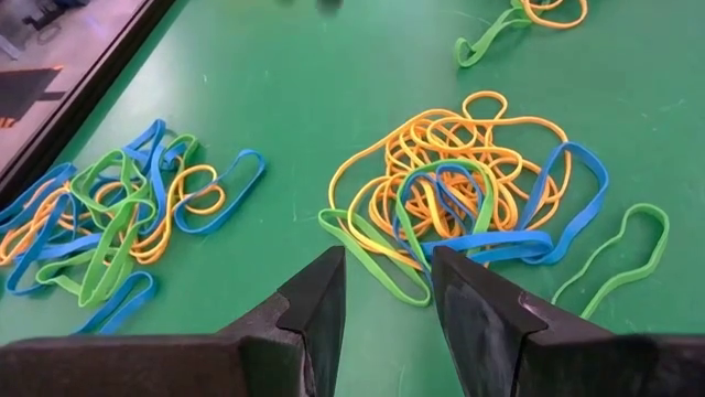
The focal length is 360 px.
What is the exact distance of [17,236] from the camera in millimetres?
281

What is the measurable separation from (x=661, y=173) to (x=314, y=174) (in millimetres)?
199

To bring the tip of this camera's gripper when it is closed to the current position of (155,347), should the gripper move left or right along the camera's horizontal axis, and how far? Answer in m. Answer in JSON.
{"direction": "left", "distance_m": 0.030}

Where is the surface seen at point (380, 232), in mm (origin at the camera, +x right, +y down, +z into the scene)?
(14, 18, 208)

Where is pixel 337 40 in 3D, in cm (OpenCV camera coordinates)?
(-1.6, -14.2, 31.3)

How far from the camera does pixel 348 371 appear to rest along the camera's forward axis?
17.5 cm

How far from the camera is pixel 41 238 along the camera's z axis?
261mm

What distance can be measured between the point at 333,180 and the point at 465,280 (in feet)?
0.53

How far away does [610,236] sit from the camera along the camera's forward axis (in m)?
0.18

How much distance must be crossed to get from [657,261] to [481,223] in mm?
83

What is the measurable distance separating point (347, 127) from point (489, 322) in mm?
207

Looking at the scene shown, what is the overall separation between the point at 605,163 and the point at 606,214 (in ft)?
0.11

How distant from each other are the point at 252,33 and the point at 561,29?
0.27 m

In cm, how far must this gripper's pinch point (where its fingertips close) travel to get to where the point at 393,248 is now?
8.8

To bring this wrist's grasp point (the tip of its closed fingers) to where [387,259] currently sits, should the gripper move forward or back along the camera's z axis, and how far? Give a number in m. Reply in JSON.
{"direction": "forward", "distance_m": 0.089}

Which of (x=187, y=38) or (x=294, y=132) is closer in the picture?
(x=294, y=132)

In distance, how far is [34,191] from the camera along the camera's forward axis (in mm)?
300

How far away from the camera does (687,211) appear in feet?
0.57

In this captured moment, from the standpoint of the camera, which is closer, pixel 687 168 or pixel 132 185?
pixel 687 168

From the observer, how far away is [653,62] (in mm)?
223

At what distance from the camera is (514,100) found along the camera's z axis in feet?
0.77

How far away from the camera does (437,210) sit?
19.4 centimetres

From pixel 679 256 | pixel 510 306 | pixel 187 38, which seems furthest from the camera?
pixel 187 38

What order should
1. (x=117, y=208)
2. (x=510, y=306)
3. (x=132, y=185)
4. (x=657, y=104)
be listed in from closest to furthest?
(x=510, y=306), (x=657, y=104), (x=117, y=208), (x=132, y=185)

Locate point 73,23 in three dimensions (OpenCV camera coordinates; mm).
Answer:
(-1955, -1232, 2443)

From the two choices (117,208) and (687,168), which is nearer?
(687,168)

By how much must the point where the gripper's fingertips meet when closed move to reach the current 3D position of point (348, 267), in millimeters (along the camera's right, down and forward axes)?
(-14, 18, 93)
